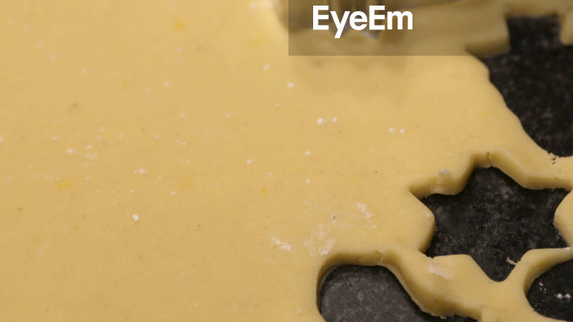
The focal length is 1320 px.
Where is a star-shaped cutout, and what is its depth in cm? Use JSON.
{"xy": [494, 222], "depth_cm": 27.8}
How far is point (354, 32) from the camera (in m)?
0.30
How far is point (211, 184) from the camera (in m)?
0.28
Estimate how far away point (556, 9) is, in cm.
31.0
